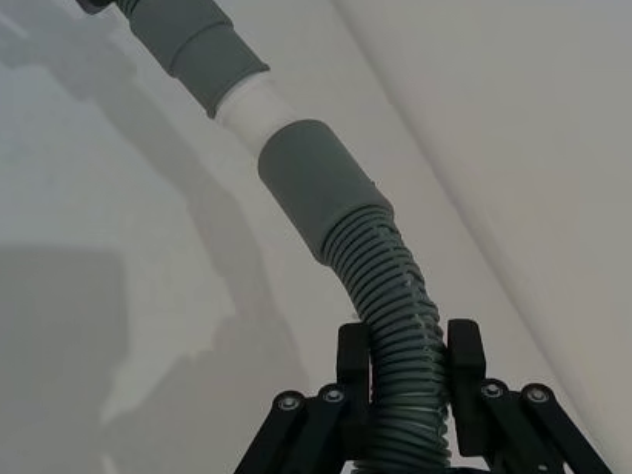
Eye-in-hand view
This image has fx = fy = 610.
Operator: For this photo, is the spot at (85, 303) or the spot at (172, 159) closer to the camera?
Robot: The spot at (85, 303).
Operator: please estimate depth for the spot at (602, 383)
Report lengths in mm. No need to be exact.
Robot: 407 millimeters.
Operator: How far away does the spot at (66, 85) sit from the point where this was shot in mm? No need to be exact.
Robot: 286 millimeters.
